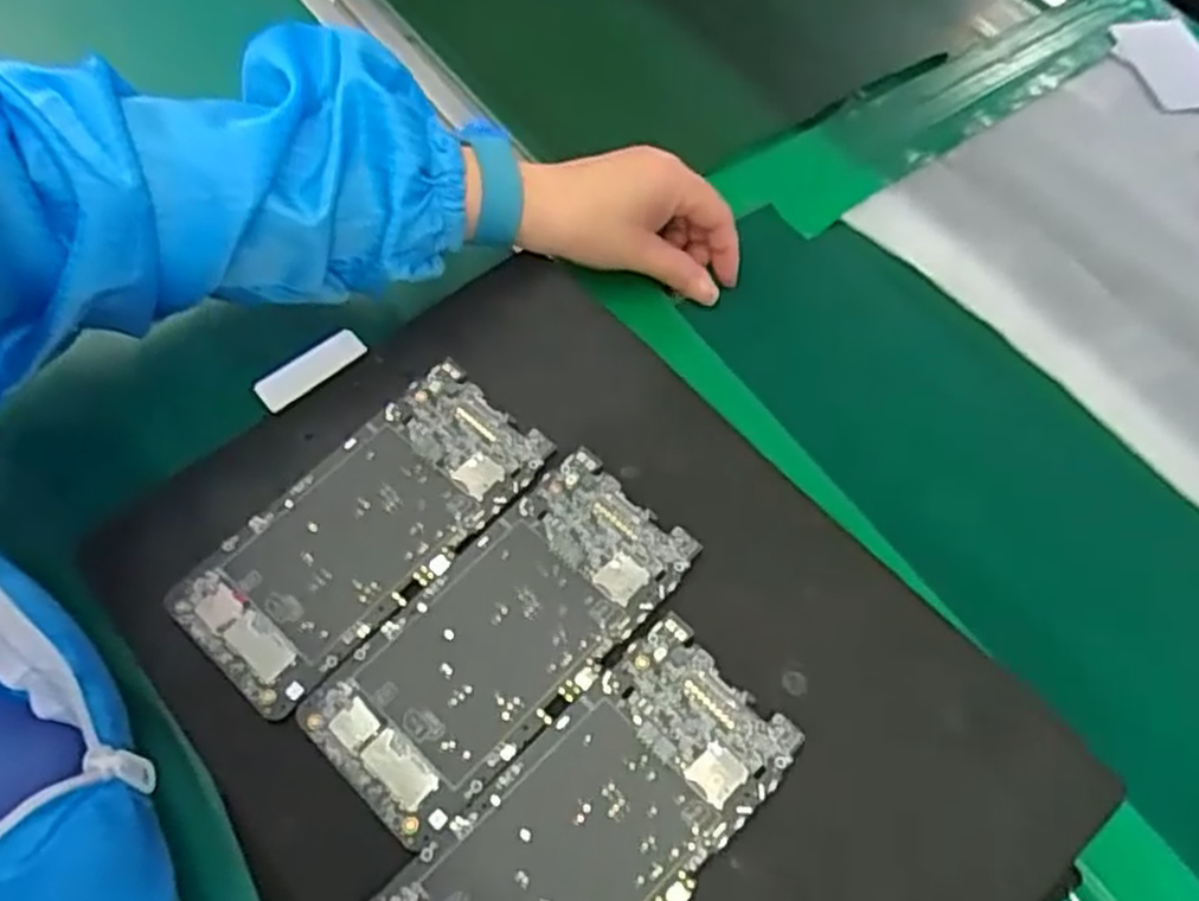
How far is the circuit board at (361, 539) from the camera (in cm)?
37.9
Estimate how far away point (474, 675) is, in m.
0.35
